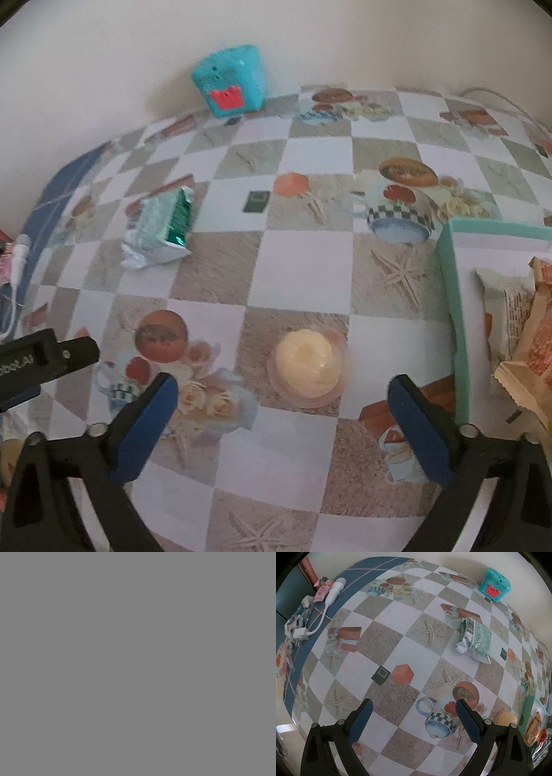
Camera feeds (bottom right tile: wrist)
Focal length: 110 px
Camera distance of the green snack packet at [475, 640]? In m, please.

Approximately 0.137 m.

Where along the depth axis is point [375, 640], counting from the camera? In m, please.

Approximately 0.161 m.

If I'm looking through this camera, how far away is point [407, 587]? In m, please.

Approximately 0.188 m.

